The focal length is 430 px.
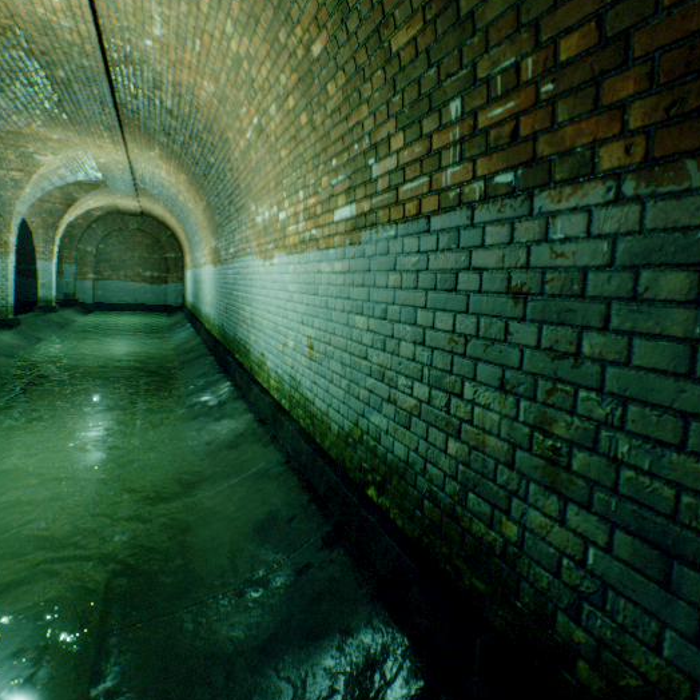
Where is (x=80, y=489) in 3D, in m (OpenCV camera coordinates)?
(-2.48, 1.27, 4.06)

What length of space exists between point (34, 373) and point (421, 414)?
327 inches

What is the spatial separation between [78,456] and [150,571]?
260cm

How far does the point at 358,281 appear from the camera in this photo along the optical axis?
2784 millimetres

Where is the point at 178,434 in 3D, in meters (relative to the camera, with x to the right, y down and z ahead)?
(-2.00, 0.97, 5.09)

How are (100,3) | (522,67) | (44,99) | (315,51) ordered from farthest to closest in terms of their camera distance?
(44,99) → (100,3) → (315,51) → (522,67)

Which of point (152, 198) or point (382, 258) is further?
point (152, 198)

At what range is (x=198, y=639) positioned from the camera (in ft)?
7.54

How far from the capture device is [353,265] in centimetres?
285

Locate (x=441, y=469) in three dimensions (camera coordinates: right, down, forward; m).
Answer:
(0.43, 0.55, 2.03)

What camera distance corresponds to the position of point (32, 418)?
585cm

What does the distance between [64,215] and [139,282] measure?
6.42 metres

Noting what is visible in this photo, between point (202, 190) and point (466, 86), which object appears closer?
point (466, 86)

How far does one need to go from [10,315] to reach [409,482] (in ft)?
41.1

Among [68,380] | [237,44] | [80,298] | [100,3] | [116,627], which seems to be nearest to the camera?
[116,627]

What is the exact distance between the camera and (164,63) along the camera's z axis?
5.05 metres

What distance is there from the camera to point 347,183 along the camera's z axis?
2843 mm

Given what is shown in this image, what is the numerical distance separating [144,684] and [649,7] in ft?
10.3

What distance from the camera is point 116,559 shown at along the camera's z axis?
2.94 m

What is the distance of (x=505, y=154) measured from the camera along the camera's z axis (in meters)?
1.55

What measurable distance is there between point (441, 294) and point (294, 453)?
7.70 ft

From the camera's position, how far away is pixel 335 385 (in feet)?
10.5

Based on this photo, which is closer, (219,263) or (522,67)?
(522,67)
